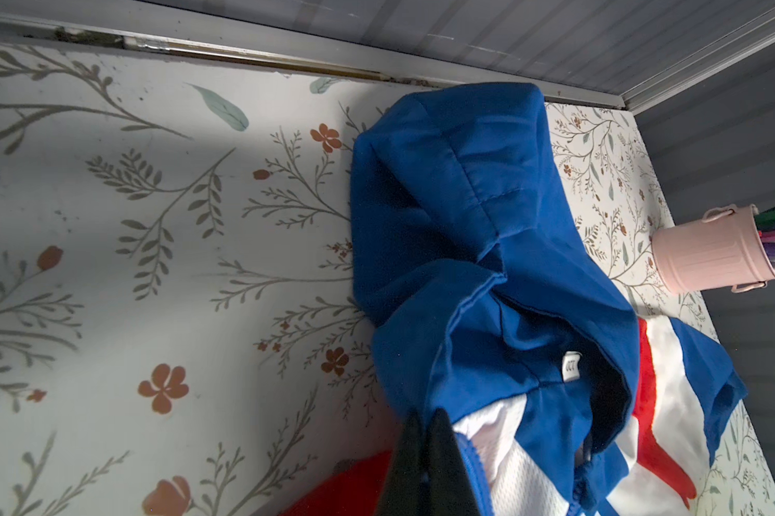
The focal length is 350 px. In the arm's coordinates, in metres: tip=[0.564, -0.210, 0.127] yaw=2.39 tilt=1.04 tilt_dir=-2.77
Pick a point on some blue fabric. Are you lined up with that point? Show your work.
Blue fabric: pixel (470, 158)
Going straight down, the gripper lands at: (299, 413)
Error right in the image ≈ 0.050 m
Error up in the image ≈ 0.116 m
Image right, in the arm's axes = (cos(yaw), sin(yaw)) = (cos(2.39), sin(2.39)) = (-0.731, 0.683)
Image up, in the arm's axes = (-sin(yaw), cos(yaw)) = (-0.683, -0.731)
Move = error right × image right + error up × image up = 0.050 × (-0.731, 0.683) + 0.116 × (-0.683, -0.731) = (-0.116, -0.051) m
Target = tip + move = (0.564, -0.210) + (-0.116, -0.051) = (0.448, -0.261) m
Distance to move = √((-0.116)² + (-0.051)²) = 0.127 m
Lined up (within 0.02 m)? 0.127 ≥ 0.02, so no
